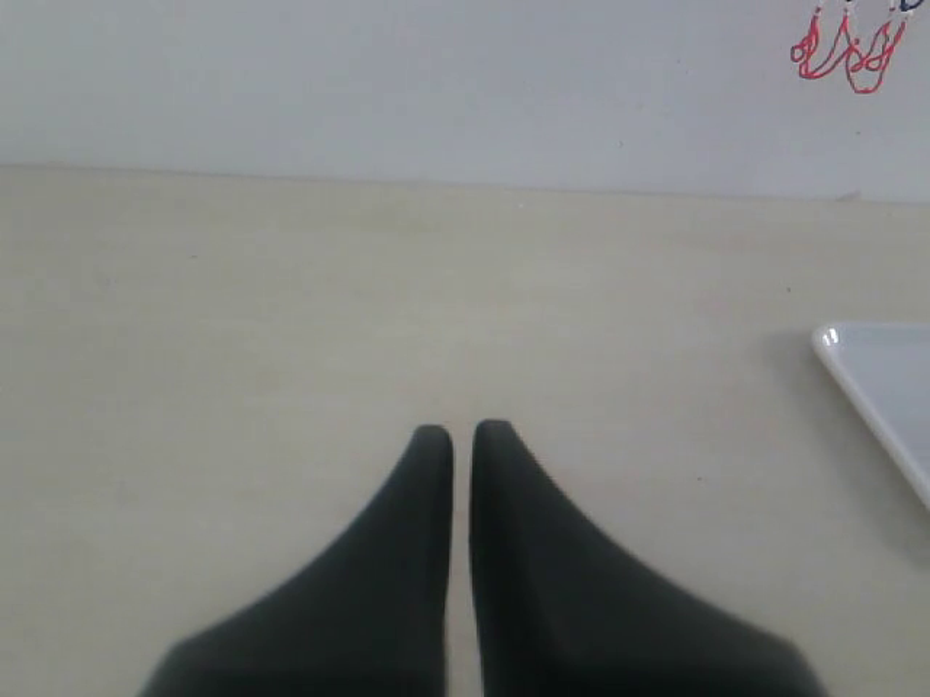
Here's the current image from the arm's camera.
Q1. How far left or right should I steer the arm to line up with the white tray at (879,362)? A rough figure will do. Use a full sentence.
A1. The side offset from the fingertips to the white tray works out to 26cm to the right.

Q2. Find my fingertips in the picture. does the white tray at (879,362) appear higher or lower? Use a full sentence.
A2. In the picture, the white tray at (879,362) appears higher than the fingertips.

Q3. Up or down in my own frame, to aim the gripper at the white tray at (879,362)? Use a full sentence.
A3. In the end effector's frame, the vertical direction toward the white tray at (879,362) is down.

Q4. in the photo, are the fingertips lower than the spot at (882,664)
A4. No.

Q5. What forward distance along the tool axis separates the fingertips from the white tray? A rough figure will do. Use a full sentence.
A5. The approach depth from the fingertips to the white tray is about 32cm.

